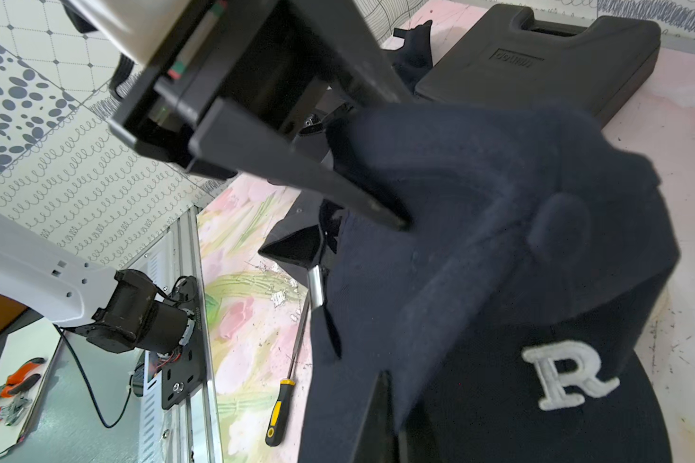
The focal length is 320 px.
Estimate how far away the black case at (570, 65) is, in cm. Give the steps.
Actual span ≈ 23.8 cm
Opposite edges: (453, 47), (647, 77)
Apparent span = √((647 - 453)² + (77 - 47)²) = 196 px
Depth = focal length · actual span / apparent span = 320 · 23.8 / 196 = 38.9 cm
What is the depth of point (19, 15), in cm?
45.7
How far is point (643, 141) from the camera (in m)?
0.341
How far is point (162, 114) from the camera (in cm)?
11.5
